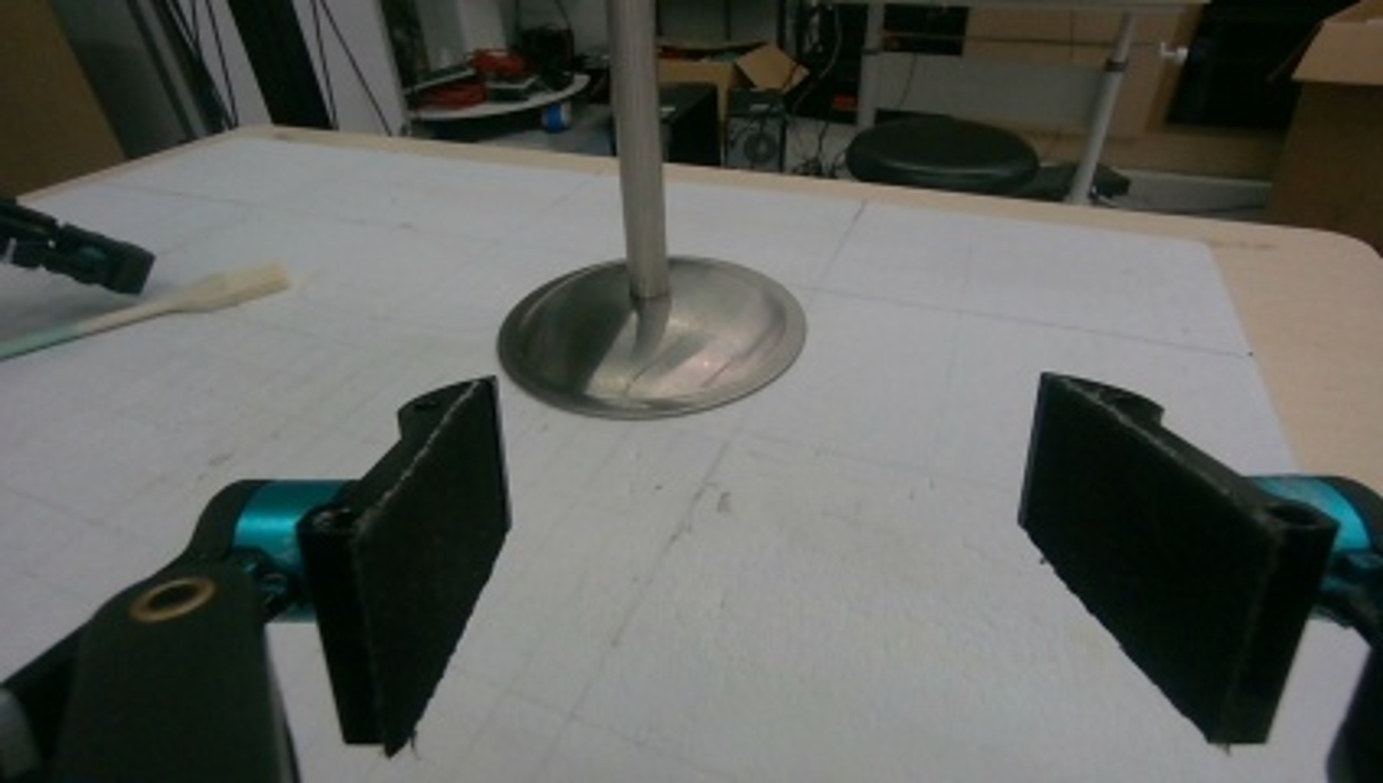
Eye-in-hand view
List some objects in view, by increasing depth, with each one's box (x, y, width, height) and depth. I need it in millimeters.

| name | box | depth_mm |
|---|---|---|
| metal stand | [499, 0, 307, 418] | 325 |
| black round stool | [845, 114, 196, 82] | 1169 |
| metal stand | [1067, 13, 68, 193] | 1605 |
| black computer tower | [610, 85, 111, 81] | 1785 |
| cardboard box | [659, 42, 150, 82] | 2410 |

